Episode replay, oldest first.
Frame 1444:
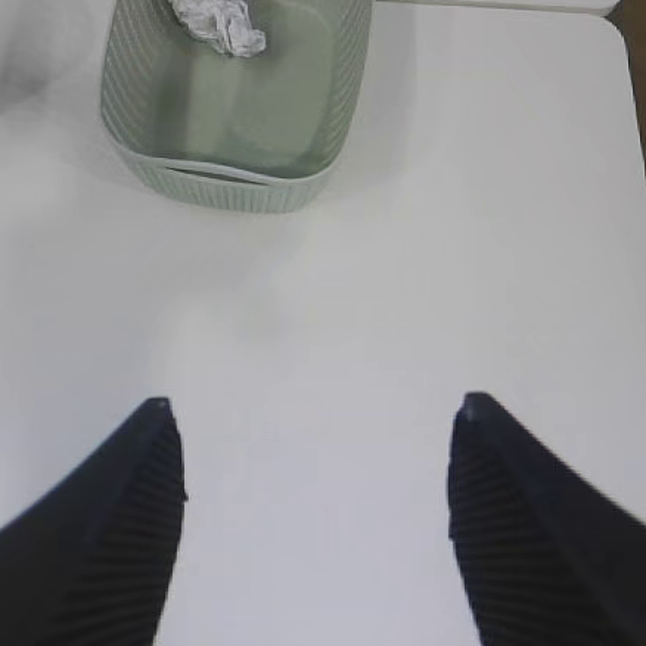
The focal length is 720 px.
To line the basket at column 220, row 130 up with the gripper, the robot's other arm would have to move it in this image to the right.
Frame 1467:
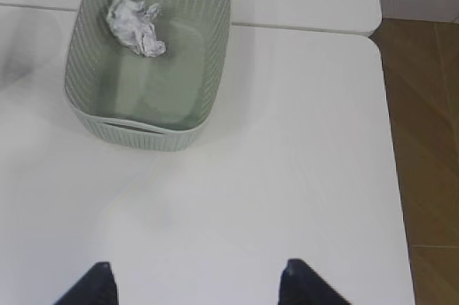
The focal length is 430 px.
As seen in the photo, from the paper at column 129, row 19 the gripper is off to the right.
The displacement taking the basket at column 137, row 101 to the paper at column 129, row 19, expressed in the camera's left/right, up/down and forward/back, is 0.004 meters to the left, 0.086 meters up and 0.033 meters back.
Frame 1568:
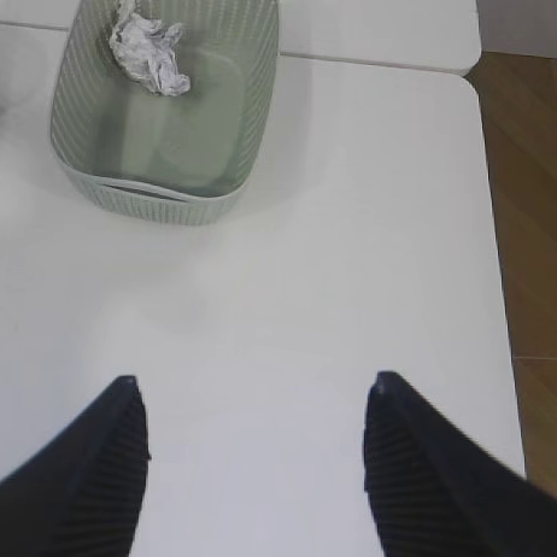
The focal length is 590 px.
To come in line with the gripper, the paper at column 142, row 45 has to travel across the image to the right.
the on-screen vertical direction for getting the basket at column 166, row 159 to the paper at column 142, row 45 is up
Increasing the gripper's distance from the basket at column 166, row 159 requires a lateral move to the right.
